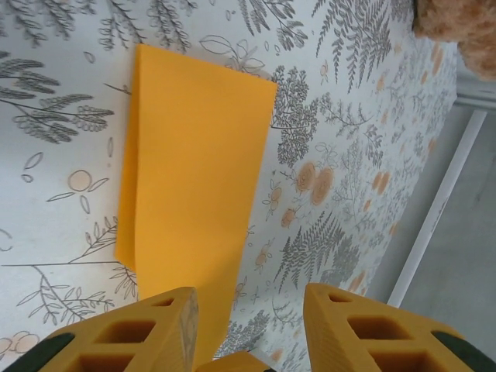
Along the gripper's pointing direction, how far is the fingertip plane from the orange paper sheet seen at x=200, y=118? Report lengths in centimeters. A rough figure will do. 8 cm
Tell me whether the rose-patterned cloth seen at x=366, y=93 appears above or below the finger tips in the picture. Above
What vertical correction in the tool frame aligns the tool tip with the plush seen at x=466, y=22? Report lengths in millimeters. Up: 88 mm
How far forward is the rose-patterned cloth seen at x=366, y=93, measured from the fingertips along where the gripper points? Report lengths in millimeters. 250 mm
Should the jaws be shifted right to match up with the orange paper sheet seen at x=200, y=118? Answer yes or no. No
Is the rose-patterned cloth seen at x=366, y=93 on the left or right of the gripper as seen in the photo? Right
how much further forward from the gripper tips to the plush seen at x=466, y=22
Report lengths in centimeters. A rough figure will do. 25 cm
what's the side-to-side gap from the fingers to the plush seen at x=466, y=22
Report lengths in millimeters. Right: 199 mm
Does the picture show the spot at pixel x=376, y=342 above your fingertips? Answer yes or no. No
